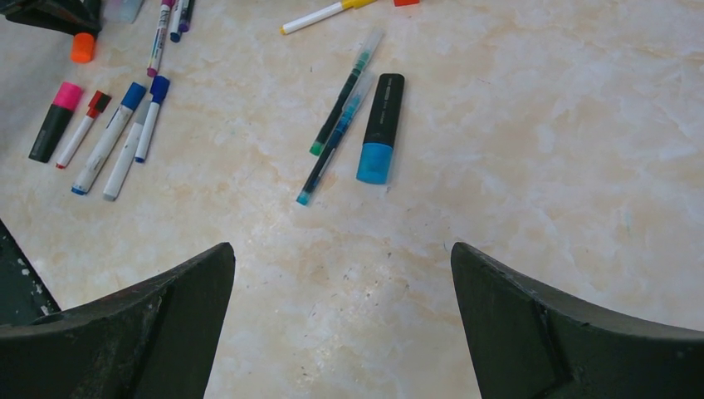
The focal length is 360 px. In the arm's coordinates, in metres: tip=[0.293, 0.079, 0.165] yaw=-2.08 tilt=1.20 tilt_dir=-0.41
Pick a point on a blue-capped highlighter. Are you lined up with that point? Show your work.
Blue-capped highlighter: pixel (379, 136)
Going straight down, the gripper lands at: (393, 285)
Error right in the image ≈ -0.004 m
Error up in the image ≈ 0.124 m
Image right, in the arm's axes = (cos(yaw), sin(yaw)) = (cos(-2.08), sin(-2.08)) = (-0.487, -0.873)
Image up, in the arm's axes = (-sin(yaw), cos(yaw)) = (0.873, -0.487)
Move = error right × image right + error up × image up = -0.004 × (-0.487, -0.873) + 0.124 × (0.873, -0.487) = (0.110, -0.057) m
Goal = tip + move = (0.293, 0.079) + (0.110, -0.057) = (0.403, 0.022) m
Distance to move = √(0.110² + (-0.057)²) = 0.124 m
Lined up (within 0.02 m)? 0.124 ≥ 0.02, so no
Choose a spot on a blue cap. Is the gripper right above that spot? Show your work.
Blue cap: pixel (374, 158)
Going straight down, the gripper lands at: (393, 285)
Error right in the image ≈ -0.009 m
Error up in the image ≈ 0.105 m
Image right, in the arm's axes = (cos(yaw), sin(yaw)) = (cos(-2.08), sin(-2.08)) = (-0.487, -0.873)
Image up, in the arm's axes = (-sin(yaw), cos(yaw)) = (0.873, -0.487)
Move = error right × image right + error up × image up = -0.009 × (-0.487, -0.873) + 0.105 × (0.873, -0.487) = (0.096, -0.043) m
Goal = tip + move = (0.293, 0.079) + (0.096, -0.043) = (0.389, 0.036) m
Distance to move = √(0.096² + (-0.043)²) = 0.105 m
Lined up (within 0.02 m)? 0.105 ≥ 0.02, so no
